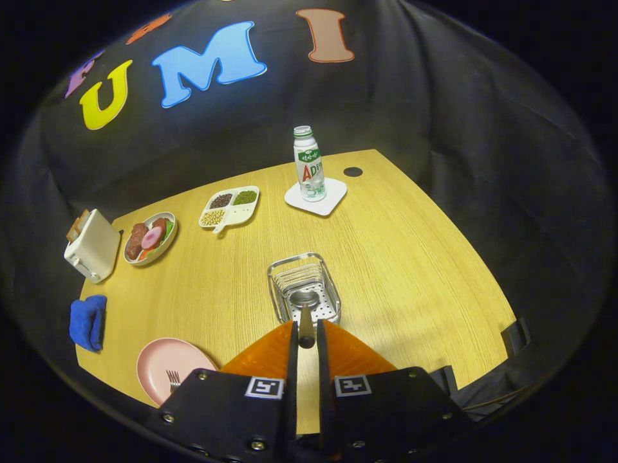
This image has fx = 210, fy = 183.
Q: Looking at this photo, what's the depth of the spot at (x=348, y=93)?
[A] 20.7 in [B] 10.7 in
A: [A]
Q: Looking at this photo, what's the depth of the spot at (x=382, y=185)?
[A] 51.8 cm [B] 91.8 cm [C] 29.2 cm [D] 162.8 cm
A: [A]
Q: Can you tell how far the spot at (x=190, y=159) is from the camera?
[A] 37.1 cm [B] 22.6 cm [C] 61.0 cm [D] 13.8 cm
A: [C]
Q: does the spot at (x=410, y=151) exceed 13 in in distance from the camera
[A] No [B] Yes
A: [B]
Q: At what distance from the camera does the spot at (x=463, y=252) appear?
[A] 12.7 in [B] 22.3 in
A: [A]
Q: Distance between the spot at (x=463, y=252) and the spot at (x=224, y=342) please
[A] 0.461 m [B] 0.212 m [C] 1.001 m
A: [A]
